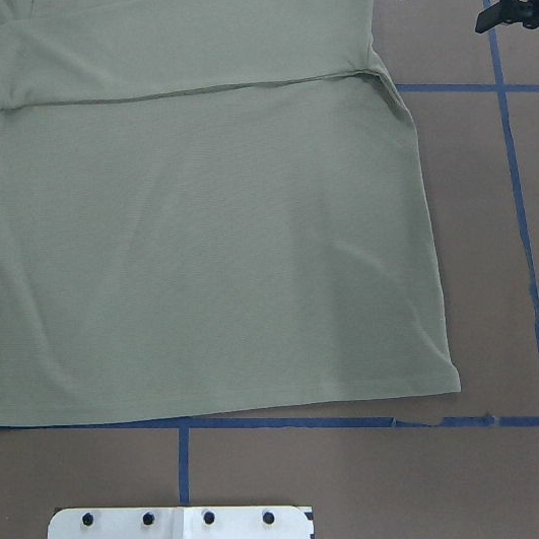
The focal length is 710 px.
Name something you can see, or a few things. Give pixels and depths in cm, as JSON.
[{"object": "olive green long-sleeve shirt", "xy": [199, 197], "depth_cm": 85.0}]
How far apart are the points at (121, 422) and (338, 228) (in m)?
0.326
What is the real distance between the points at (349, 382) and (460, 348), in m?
0.132
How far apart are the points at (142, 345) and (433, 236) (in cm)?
35.9
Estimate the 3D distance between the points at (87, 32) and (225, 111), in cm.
21.1
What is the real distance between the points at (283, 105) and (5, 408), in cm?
47.5
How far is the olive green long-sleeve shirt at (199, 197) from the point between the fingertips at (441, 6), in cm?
34.1
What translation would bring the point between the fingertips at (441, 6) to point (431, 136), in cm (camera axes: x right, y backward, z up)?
4.3, -16.2, -12.4
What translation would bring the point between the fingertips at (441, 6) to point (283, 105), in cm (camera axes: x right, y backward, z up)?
-14.1, -16.6, -8.4
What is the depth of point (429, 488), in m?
0.735
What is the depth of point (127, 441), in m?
0.751
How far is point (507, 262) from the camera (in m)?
0.822
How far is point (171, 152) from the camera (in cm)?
86.1
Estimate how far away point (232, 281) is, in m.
0.812
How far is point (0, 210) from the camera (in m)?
0.830
